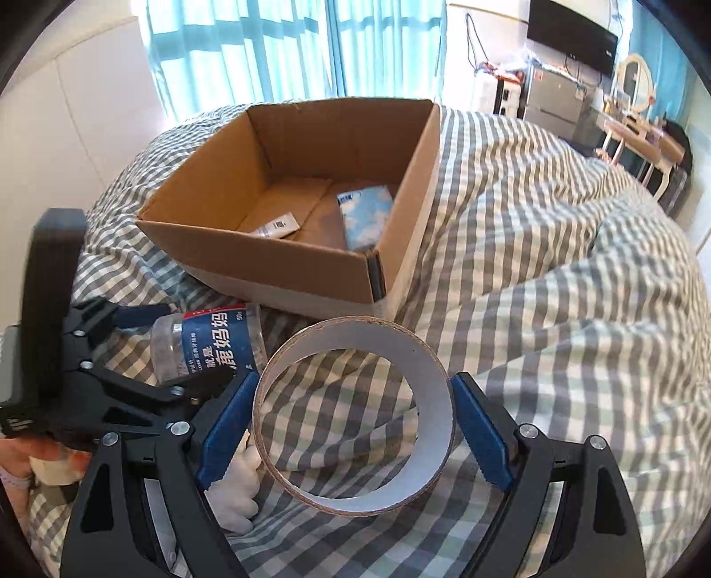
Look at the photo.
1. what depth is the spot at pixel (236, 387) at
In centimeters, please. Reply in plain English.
The spot at pixel (236, 387) lies at roughly 9.1 centimetres from the camera.
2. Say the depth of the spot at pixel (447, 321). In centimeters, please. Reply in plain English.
The spot at pixel (447, 321) lies at roughly 18.3 centimetres from the camera.
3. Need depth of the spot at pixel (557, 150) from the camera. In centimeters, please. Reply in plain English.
From the lens, the spot at pixel (557, 150) is about 32.9 centimetres away.
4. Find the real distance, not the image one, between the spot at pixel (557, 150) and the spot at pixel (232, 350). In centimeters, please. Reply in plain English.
The direct distance between the spot at pixel (557, 150) and the spot at pixel (232, 350) works out to 54.8 centimetres.
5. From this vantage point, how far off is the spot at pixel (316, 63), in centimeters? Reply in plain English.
The distance from the camera to the spot at pixel (316, 63) is 142.0 centimetres.
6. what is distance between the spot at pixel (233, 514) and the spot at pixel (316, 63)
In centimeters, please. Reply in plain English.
Measured in 3D, the distance from the spot at pixel (233, 514) to the spot at pixel (316, 63) is 225.0 centimetres.
